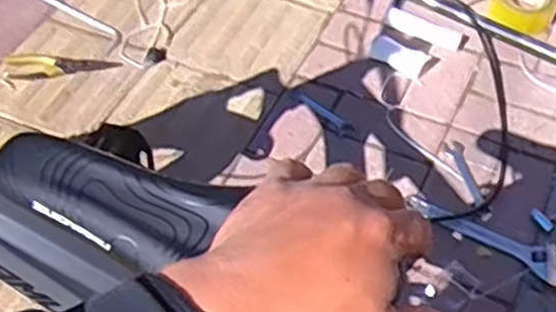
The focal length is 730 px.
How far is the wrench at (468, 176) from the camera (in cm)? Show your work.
Opposite edges: (454, 141), (483, 219)
Actual size across the view ≈ 13.9 cm
Apparent size = √((483 - 454)² + (219 - 141)²) = 83 px
Distance from the camera = focal length · actual size / apparent size = 730 · 13.9 / 83 = 122.3 cm
